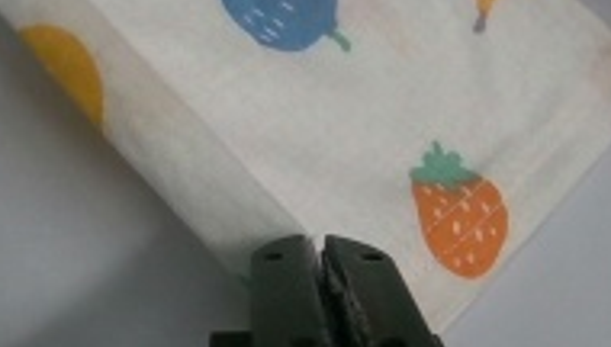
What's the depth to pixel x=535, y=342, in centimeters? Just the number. 14.9
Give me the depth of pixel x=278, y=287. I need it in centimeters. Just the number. 8.9
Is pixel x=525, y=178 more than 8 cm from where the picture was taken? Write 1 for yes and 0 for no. 1
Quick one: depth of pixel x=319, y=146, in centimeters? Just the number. 13.8
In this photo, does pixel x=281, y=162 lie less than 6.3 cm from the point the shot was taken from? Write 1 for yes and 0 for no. 0
